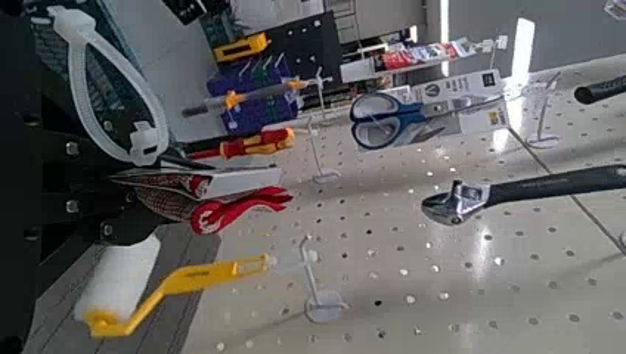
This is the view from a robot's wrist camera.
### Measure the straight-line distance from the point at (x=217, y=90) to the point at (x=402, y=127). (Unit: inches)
99.4 inches.

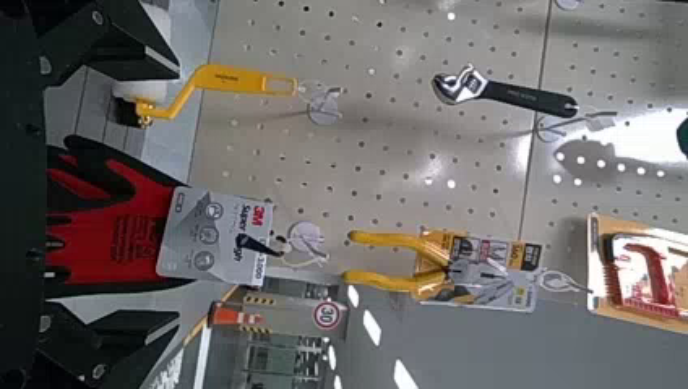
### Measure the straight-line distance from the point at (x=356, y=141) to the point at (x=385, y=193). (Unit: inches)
2.7 inches.

